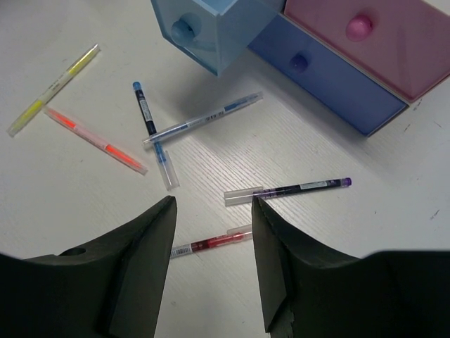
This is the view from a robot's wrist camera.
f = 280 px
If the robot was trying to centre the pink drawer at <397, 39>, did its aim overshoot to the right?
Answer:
No.
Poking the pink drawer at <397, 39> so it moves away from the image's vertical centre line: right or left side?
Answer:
Left.
